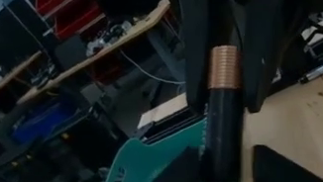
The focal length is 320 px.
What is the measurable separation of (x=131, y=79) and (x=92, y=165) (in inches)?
62.28

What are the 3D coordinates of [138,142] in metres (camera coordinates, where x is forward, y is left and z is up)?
(0.566, 0.040, -0.090)

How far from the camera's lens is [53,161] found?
267.0 centimetres

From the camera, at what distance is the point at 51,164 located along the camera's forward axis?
266.6 centimetres

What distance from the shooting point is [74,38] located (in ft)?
9.221

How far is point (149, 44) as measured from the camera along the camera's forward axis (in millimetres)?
2928

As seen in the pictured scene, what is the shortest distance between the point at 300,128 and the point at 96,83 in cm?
345.4

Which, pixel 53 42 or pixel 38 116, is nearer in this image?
pixel 38 116

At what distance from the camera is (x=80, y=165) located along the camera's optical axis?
2573 millimetres

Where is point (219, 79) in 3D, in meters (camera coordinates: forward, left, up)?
(0.107, -0.020, 0.004)

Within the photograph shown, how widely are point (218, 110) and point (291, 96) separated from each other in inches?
17.75

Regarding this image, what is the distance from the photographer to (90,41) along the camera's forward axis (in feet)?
9.263

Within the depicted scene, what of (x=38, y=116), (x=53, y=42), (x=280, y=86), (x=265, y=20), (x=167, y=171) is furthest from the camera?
(x=53, y=42)

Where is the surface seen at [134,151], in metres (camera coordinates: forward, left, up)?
(0.562, 0.046, -0.106)

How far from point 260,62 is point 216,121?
0.080 feet

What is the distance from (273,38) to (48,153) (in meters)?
2.736

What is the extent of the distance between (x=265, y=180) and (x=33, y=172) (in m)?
2.915

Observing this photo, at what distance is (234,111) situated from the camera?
105mm

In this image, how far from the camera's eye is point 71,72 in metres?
2.784

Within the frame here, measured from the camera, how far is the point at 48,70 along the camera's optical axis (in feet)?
10.389

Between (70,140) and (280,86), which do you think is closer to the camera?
(280,86)

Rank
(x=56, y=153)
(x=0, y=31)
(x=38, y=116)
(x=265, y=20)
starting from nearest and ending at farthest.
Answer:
1. (x=265, y=20)
2. (x=56, y=153)
3. (x=38, y=116)
4. (x=0, y=31)
